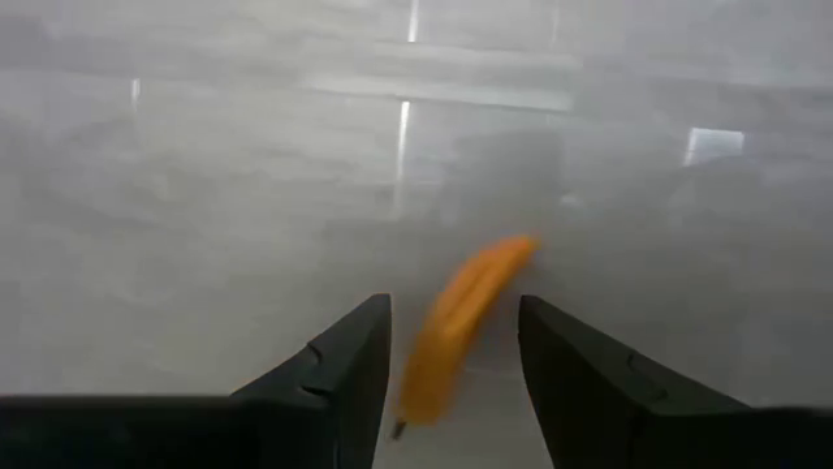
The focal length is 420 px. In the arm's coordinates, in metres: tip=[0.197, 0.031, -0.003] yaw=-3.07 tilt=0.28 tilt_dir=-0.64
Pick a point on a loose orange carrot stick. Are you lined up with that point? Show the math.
Loose orange carrot stick: at (462, 327)
Spot straight below the gripper: (458, 306)
Gap right in the image ≈ 0.002 m
Gap up in the image ≈ -0.005 m
Image right, in the arm's axes = (cos(yaw), sin(yaw)) = (cos(-3.07), sin(-3.07)) = (-0.997, -0.072)
Image up, in the arm's axes = (-sin(yaw), cos(yaw)) = (0.072, -0.997)
Move = gap right * image right + gap up * image up = 0.002 * (-0.997, -0.072) + (-0.005) * (0.072, -0.997) = (-0.002, 0.005) m
New position = tip + move = (0.197, 0.031) + (-0.002, 0.005) = (0.195, 0.036) m
Distance to move = sqrt((-0.002)^2 + 0.005^2) = 0.005 m
Lined up (within 0.02 m)? 0.005 < 0.02, so yes
